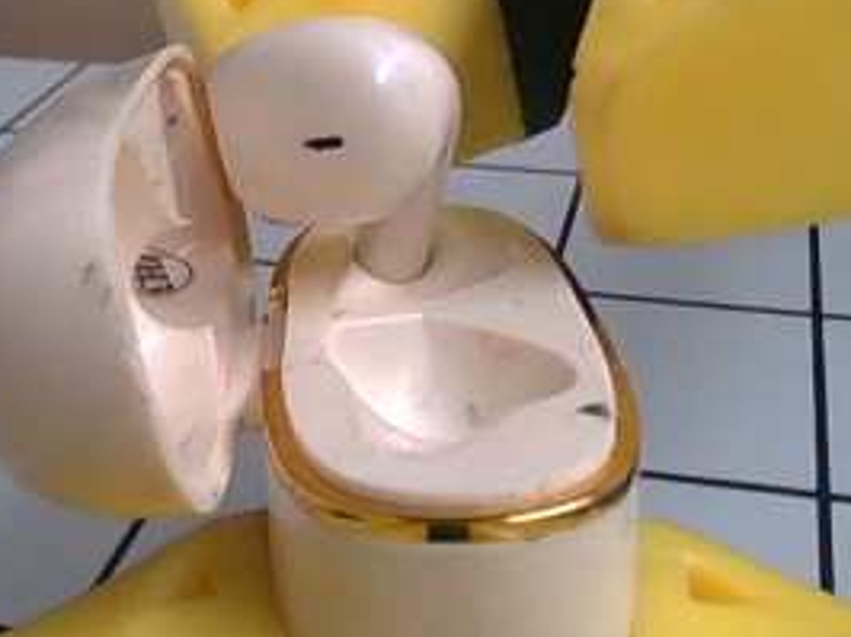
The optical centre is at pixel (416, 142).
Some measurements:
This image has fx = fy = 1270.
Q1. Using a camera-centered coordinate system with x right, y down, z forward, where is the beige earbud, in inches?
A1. (-0.2, -0.1, 3.3)

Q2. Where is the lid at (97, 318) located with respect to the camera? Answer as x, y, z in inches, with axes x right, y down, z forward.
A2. (-0.7, 0.4, 2.7)

